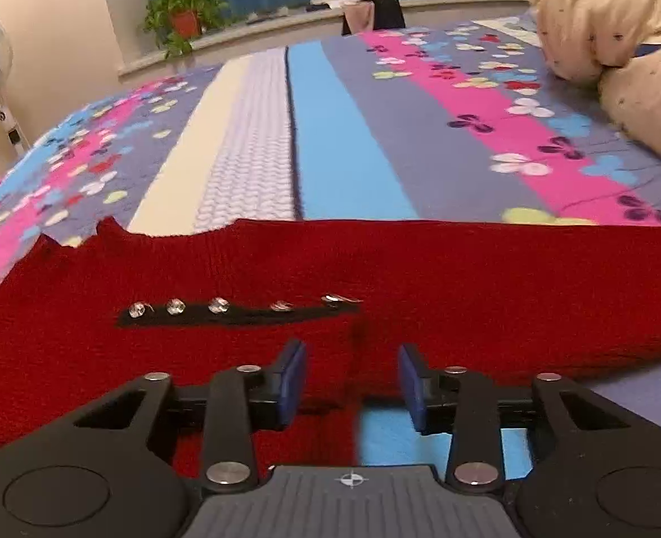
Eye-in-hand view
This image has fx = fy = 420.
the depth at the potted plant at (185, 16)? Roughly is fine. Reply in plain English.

The camera is 64 in from the potted plant at (185, 16).

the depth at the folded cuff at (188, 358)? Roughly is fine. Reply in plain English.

The camera is 9 in from the folded cuff at (188, 358).

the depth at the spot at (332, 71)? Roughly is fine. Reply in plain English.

The camera is 33 in from the spot at (332, 71).

